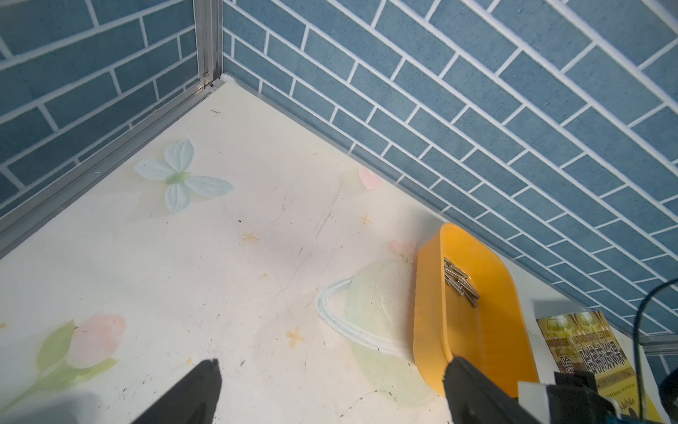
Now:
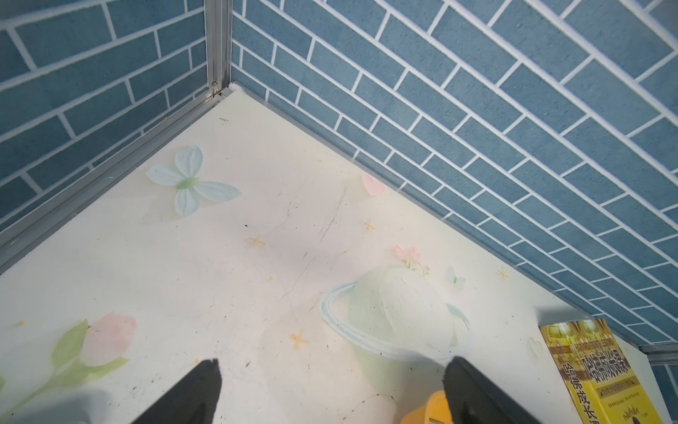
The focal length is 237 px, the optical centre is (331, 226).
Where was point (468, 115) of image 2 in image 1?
[467, 105]
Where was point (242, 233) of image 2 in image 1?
[235, 228]
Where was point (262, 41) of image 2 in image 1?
[254, 29]
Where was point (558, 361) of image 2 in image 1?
[555, 354]
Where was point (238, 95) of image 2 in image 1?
[230, 86]
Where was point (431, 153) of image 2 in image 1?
[429, 145]
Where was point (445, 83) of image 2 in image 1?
[443, 72]
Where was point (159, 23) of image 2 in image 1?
[145, 9]
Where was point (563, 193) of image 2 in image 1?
[562, 185]
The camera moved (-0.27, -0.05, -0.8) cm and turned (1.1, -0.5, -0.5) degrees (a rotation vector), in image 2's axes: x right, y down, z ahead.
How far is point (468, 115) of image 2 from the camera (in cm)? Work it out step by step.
In image 1: (467, 105)
Lens distortion: small, but non-square pixels can throw off triangulation
Depth ≈ 38.6 cm
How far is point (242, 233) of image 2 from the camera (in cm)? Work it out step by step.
In image 1: (235, 228)
Lens distortion: small
With the camera's turn undone = (235, 228) rotated by (-1.1, 0.5, 0.5) degrees = (237, 232)
Parallax in x = 237 − 242 = -5 px, too small to triangulate
Depth ≈ 33.5 cm
